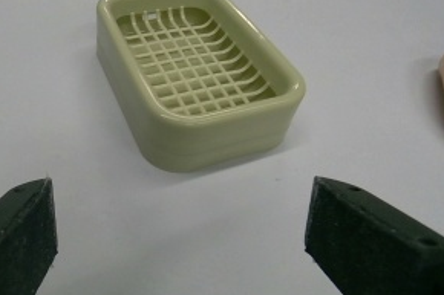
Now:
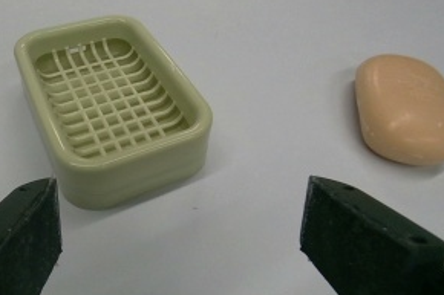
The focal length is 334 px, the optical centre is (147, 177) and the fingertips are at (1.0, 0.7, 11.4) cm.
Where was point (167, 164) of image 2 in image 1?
[255, 130]
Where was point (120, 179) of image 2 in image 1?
[205, 141]
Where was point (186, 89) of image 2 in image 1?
[274, 57]
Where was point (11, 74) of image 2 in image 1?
[86, 36]
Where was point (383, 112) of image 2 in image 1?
out of view
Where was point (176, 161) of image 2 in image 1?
[261, 130]
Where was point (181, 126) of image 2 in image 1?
[266, 95]
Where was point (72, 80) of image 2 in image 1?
[151, 44]
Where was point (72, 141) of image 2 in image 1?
[156, 100]
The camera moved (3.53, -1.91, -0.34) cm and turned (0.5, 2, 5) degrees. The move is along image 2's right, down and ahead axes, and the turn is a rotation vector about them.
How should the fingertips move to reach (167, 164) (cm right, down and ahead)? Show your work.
Match in image 1: (255, 130)
Lens distortion: small
With the camera's turn undone = (255, 130) rotated by (-0.5, -2, -5) degrees = (238, 125)
Disparity in x = 238 - 167 = 71 px
Pixels from centre = 238 - 147 = 91 px
Depth = (focal length × move right - pixels from centre × move ahead) / disparity = (334 × 3.53 - 91 × (-0.34)) / 71 = (1179.02 - (-30.94)) / 71 = 1209.96 / 71 = 17.0 cm
Right of the camera = (x - centre x) × depth / focal length = (167 - 147) × 17.0 / 334 = 1.0 cm
Down from the camera = (y - centre y) × depth / focal length = (164 - 177) × 17.0 / 334 = -0.7 cm
Offset = (right, down, depth) - fingertips = (1.0, -0.7, 17.0) - (1.0, 0.7, 11.4) = (0.0, -1.4, 5.6) cm
Would the fingertips close on that exact spot? no
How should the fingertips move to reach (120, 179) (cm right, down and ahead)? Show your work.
Match in image 1: (205, 141)
Lens distortion: small
With the camera's turn undone = (205, 141) rotated by (-0.5, -2, -5) degrees = (190, 140)
Disparity in x = 190 - 120 = 70 px
Pixels from centre = 190 - 147 = 43 px
Depth = (focal length × move right - pixels from centre × move ahead) / disparity = (334 × 3.53 - 43 × (-0.34)) / 70 = (1179.02 - (-14.62)) / 70 = 1193.64 / 70 = 17.1 cm
Right of the camera = (x - centre x) × depth / focal length = (120 - 147) × 17.1 / 334 = -1.4 cm
Down from the camera = (y - centre y) × depth / focal length = (179 - 177) × 17.1 / 334 = 0.1 cm
Offset = (right, down, depth) - fingertips = (-1.4, 0.1, 17.1) - (1.0, 0.7, 11.4) = (-2.4, -0.6, 5.7) cm
Would the fingertips close on that exact spot? no
